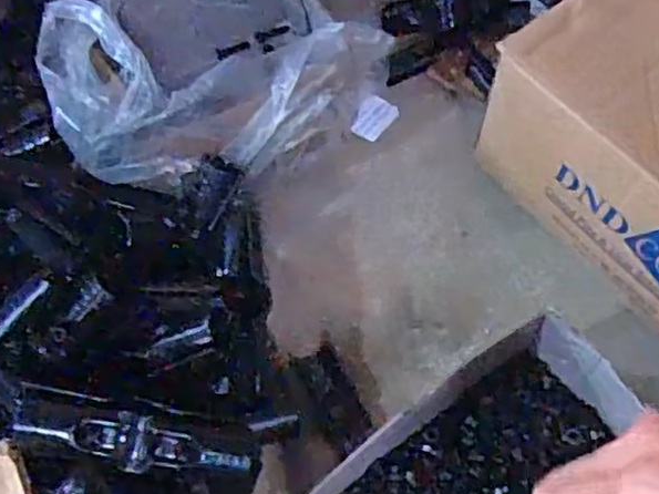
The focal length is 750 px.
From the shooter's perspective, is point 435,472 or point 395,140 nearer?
point 435,472

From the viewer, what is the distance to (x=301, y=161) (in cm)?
60.0

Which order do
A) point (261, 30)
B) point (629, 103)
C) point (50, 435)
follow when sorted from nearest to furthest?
point (50, 435) → point (629, 103) → point (261, 30)

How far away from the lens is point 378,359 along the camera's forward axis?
537 mm

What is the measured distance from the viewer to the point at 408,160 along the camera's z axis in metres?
0.622

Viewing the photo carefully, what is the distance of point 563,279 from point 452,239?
88mm

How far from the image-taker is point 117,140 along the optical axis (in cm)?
50.2

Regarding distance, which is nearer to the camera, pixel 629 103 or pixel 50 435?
pixel 50 435

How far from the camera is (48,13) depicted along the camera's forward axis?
0.566m

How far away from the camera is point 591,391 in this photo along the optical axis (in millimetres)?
469

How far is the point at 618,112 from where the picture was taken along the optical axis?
17.85 inches

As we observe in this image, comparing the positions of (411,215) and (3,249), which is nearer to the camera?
(3,249)

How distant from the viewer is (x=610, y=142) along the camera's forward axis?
0.443 meters

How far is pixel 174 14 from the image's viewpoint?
2.117 feet

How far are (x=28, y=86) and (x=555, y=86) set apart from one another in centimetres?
41.3

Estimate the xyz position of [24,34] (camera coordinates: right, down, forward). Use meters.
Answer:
(-0.246, -0.171, 0.602)

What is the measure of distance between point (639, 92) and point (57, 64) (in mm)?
404

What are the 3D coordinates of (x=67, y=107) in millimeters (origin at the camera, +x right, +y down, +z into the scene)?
(-182, -96, 517)

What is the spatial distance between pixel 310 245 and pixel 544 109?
20.7 centimetres

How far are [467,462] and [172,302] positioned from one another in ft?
0.709

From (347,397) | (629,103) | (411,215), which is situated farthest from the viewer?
(411,215)

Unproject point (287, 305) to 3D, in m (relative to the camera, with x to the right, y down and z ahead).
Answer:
(-0.031, 0.043, 0.551)

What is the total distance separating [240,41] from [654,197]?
40.3 centimetres
